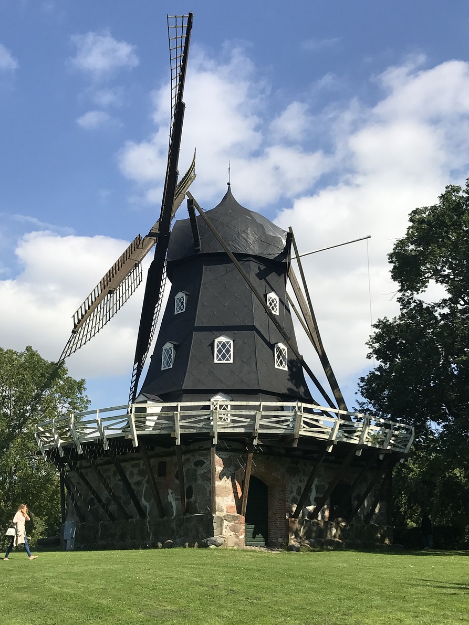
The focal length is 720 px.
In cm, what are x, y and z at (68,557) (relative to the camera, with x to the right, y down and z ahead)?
(-438, 643, 1879)

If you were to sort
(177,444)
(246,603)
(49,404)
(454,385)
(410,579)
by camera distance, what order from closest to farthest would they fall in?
(246,603), (410,579), (177,444), (454,385), (49,404)

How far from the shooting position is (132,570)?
15.0m

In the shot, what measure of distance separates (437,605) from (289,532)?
38.7 ft

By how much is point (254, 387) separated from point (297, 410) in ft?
10.0

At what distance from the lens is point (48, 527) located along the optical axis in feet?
171

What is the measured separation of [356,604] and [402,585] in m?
2.09

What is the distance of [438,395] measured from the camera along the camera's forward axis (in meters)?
27.1

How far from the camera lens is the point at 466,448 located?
23959 mm

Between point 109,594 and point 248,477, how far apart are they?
32.9 ft

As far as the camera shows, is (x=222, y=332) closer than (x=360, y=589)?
No

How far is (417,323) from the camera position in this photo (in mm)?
28014

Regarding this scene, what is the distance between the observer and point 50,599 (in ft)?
40.3

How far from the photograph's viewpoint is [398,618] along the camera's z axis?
10.8 m

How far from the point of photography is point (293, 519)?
2345cm

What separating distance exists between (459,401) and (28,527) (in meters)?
28.4

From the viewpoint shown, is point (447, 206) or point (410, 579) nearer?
point (410, 579)

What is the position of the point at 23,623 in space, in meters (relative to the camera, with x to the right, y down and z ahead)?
(-3.22, 4.75, 10.89)

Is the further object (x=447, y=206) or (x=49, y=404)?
(x=49, y=404)

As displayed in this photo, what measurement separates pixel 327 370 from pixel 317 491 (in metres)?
4.86

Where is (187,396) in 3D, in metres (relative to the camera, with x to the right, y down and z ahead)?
(-1.64, 2.97, 25.09)

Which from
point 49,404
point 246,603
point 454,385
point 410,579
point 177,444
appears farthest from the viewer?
point 49,404

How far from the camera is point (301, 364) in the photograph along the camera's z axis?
27810 mm
